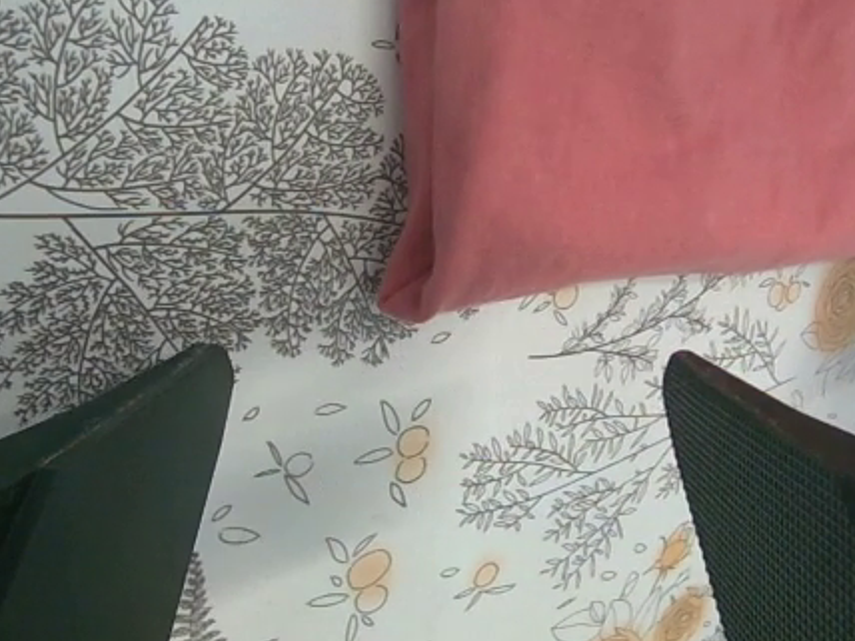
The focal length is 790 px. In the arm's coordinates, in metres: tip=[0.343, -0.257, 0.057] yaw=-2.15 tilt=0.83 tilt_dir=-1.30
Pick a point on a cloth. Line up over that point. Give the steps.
Cloth: pixel (728, 28)
Going straight down, the gripper lands at: (342, 310)
Offset right in the picture ≈ 0.084 m
Offset up in the picture ≈ 0.062 m
Picture right, in the arm's axes = (cos(yaw), sin(yaw)) = (cos(-2.15), sin(-2.15)) = (-0.547, -0.837)
Picture up, in the arm's axes = (-sin(yaw), cos(yaw)) = (0.837, -0.547)
Move = offset right * picture right + offset up * picture up = 0.084 * (-0.547, -0.837) + 0.062 * (0.837, -0.547) = (0.006, -0.104) m
Goal = tip + move = (0.343, -0.257) + (0.006, -0.104) = (0.349, -0.361) m
Distance to move = sqrt(0.006^2 + (-0.104)^2) = 0.104 m
Lined up before moving (within 0.02 m)? 0.104 >= 0.02, so no
